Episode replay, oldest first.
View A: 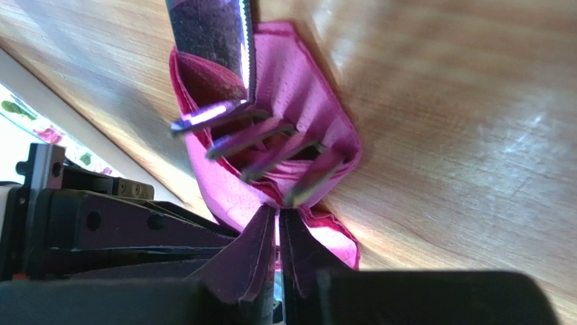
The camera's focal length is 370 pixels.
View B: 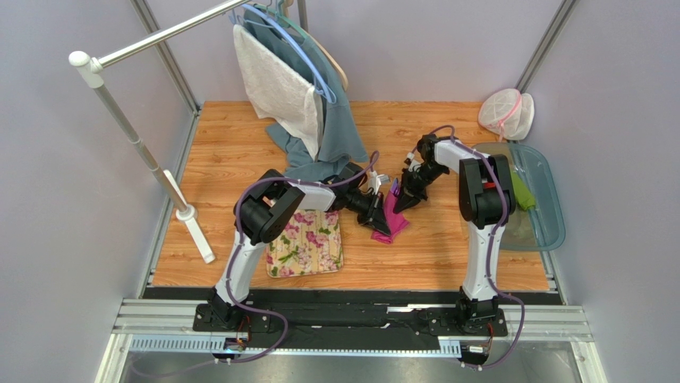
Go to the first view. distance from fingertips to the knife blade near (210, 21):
3 inches
